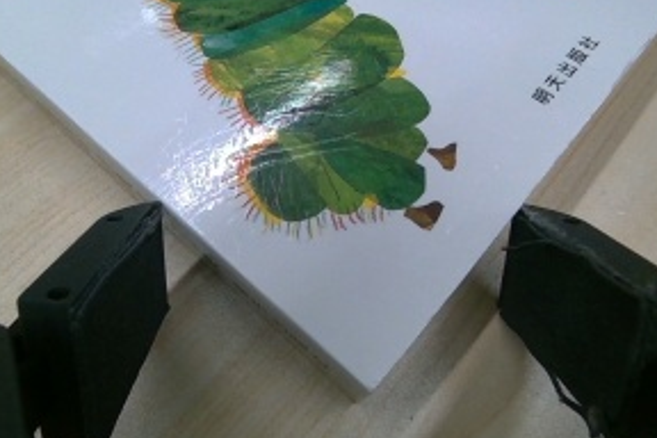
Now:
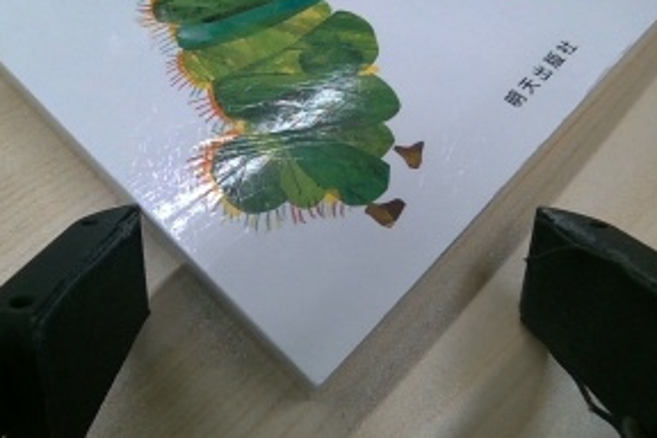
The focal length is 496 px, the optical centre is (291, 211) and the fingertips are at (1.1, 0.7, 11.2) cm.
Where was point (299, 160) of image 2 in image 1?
[334, 166]
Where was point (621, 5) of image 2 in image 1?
out of view
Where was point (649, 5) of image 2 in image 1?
out of view
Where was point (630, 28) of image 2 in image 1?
[649, 20]
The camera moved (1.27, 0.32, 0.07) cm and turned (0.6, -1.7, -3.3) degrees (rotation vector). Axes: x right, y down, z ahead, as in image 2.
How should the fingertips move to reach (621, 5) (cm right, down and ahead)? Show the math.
Same point in image 1: out of view, so can't triangulate
Estimated depth ≈ 11.2 cm
Right of the camera = (x - centre x) · depth / focal length = (621 - 291) · 11.2 / 496 = 7.5 cm
Down from the camera = (y - centre y) · depth / focal length = (5 - 211) · 11.2 / 496 = -4.7 cm
From the fingertips = (right, down, depth) - fingertips = (7.5, -4.7, 11.2) - (1.1, 0.7, 11.2) = (6.4, -5.4, 0.0) cm
Between the fingers? no
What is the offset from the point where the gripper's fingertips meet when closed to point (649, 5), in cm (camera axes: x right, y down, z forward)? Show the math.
Same point in image 1: out of view, so can't triangulate
Estimated depth ≈ 11.6 cm
Right of the camera ≈ 8.5 cm
Down from the camera ≈ -4.9 cm
From the fingertips = (right, down, depth) - fingertips = (8.5, -4.9, 11.6) - (1.1, 0.7, 11.2) = (7.4, -5.6, 0.4) cm
Between the fingers? no
